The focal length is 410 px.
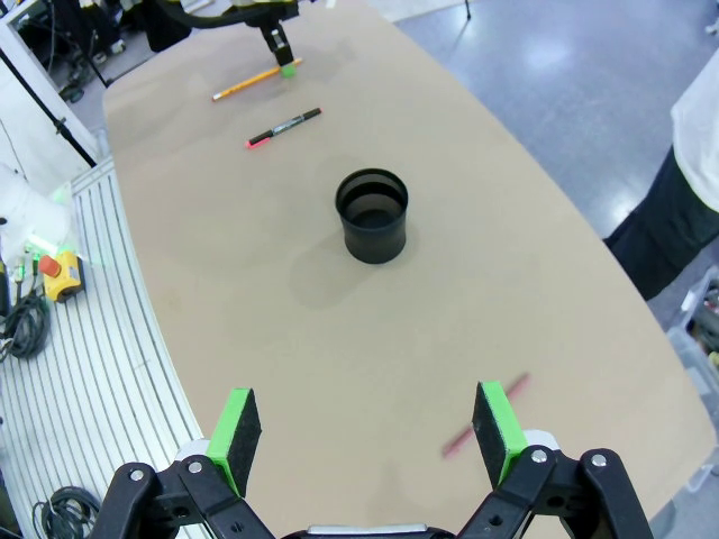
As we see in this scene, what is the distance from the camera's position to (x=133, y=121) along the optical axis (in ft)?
2.21

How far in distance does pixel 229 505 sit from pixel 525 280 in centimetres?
49.1

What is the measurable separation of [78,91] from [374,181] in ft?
9.05

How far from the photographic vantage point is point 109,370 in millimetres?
644

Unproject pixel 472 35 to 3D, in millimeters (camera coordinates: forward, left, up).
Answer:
(2010, -650, 1404)

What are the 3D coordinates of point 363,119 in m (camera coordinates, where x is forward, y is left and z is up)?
(0.620, -0.006, 0.254)

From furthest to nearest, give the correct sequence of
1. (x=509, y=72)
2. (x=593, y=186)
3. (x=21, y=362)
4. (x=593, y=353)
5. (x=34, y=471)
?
(x=509, y=72) > (x=593, y=186) > (x=21, y=362) > (x=34, y=471) > (x=593, y=353)

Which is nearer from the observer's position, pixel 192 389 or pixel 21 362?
pixel 192 389

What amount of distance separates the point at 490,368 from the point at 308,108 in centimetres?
49.2

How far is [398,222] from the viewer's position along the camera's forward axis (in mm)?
452

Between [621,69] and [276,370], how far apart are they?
2.60m

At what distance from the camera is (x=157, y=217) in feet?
1.93

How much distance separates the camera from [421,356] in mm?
483

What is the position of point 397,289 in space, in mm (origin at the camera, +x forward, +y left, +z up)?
(516, -47, -13)

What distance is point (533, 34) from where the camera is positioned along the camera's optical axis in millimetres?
2002

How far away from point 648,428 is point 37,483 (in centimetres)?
106.2

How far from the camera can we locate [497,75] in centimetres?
187.8

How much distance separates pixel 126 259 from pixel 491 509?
0.81m

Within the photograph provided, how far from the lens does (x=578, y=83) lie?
6.049 feet

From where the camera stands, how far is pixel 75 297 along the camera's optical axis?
2.313ft

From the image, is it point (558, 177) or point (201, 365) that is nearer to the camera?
point (201, 365)

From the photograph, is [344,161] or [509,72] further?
[509,72]

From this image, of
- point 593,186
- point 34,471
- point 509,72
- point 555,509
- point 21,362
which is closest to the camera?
point 555,509
